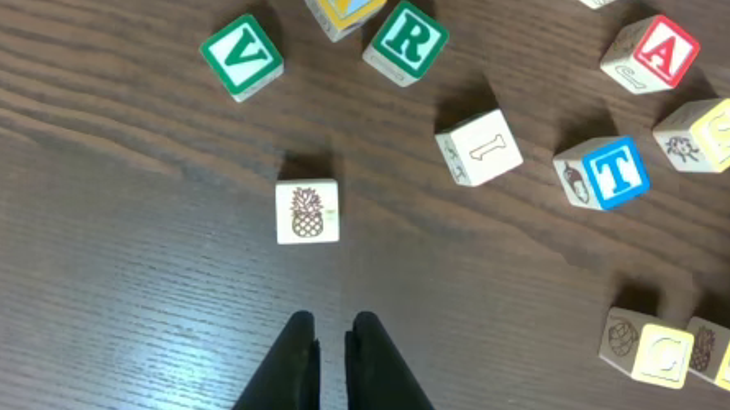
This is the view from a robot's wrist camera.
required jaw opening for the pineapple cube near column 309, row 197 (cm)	3.0
